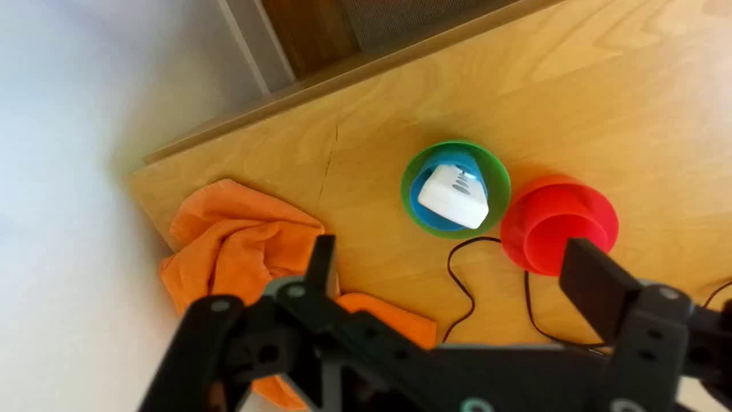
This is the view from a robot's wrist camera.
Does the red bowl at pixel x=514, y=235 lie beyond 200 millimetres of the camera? yep
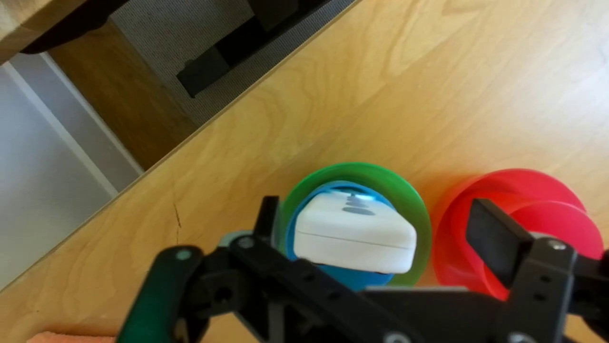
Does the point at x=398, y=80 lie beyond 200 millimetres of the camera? yep
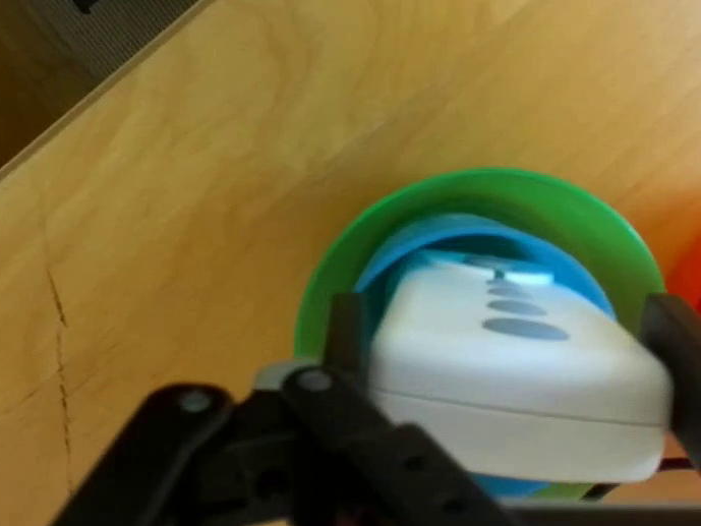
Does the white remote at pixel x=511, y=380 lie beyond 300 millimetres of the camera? nope
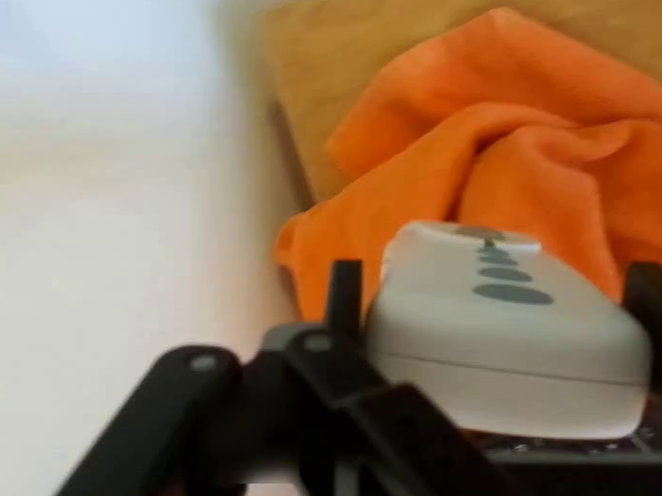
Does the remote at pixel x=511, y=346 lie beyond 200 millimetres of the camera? nope
